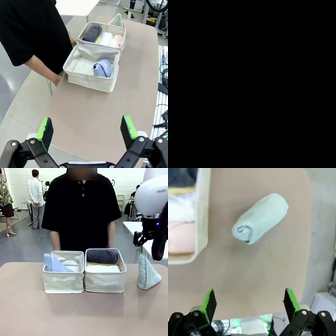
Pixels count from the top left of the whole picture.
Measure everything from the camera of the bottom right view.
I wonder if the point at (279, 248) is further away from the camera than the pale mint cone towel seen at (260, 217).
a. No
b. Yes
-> b.
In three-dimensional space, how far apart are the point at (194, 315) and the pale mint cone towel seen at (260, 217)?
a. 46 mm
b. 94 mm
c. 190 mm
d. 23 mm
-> c.
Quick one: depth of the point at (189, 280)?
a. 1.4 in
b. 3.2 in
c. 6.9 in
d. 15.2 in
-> d.
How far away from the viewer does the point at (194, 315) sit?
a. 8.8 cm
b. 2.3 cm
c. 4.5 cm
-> a.
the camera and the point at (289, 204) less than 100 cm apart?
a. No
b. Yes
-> b.
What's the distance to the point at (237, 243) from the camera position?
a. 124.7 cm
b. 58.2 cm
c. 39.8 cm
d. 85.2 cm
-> c.
